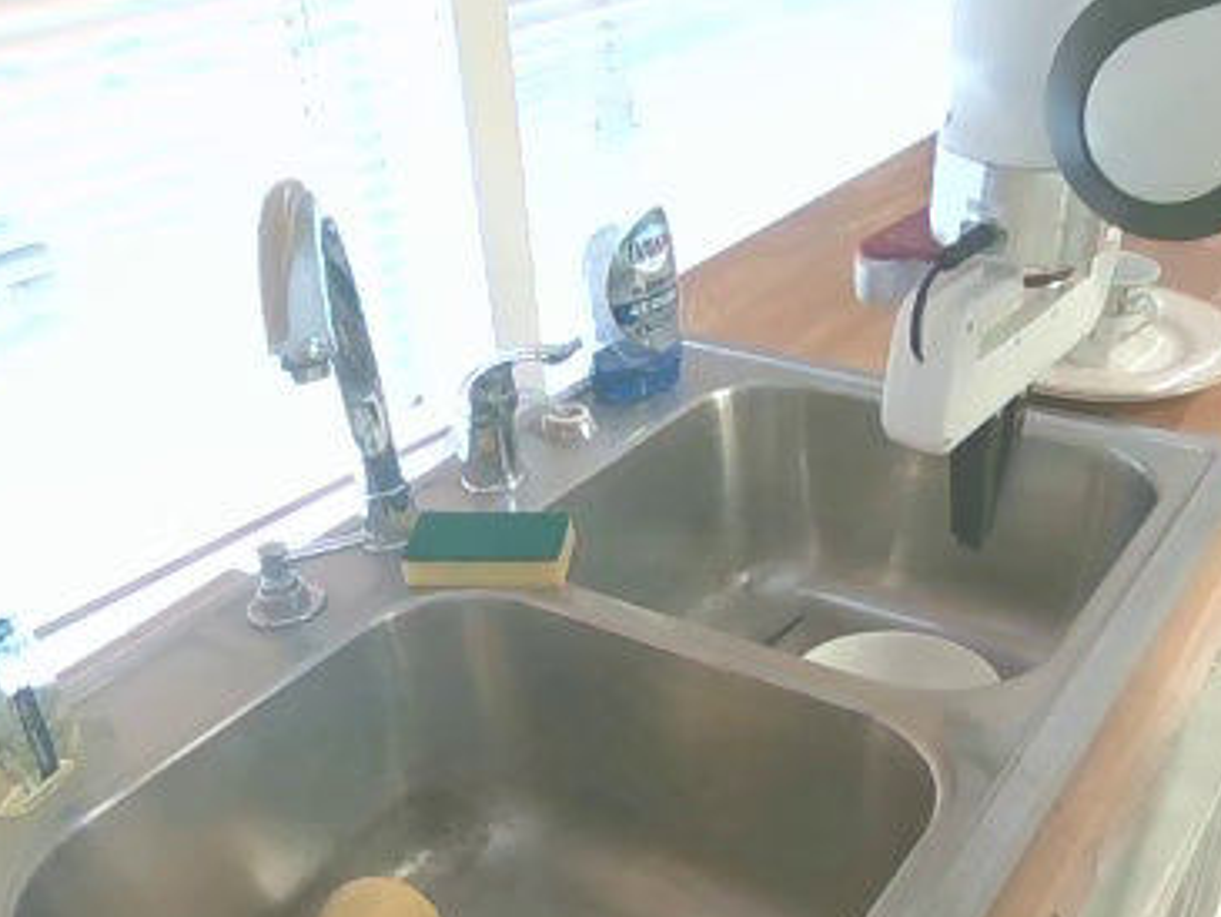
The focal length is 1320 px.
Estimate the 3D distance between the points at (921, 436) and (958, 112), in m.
0.151
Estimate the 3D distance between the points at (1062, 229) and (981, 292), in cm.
5.1
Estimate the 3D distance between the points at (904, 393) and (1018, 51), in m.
0.156
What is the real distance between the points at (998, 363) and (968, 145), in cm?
10.5
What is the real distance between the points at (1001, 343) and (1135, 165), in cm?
16.0
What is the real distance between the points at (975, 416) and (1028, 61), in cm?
16.3
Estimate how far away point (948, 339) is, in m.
0.606
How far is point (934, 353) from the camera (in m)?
0.611
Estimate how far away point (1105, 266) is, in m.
0.731
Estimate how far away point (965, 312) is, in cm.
60.4
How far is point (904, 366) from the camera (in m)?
0.622
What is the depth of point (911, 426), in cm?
63.3
